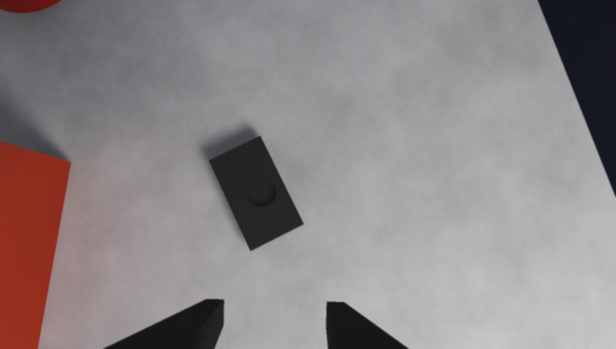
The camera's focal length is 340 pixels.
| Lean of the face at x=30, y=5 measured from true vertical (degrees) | 0 degrees |
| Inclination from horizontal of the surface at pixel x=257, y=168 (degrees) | 0 degrees |
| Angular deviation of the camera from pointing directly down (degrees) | 10 degrees |
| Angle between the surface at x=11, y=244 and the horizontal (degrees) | 90 degrees |
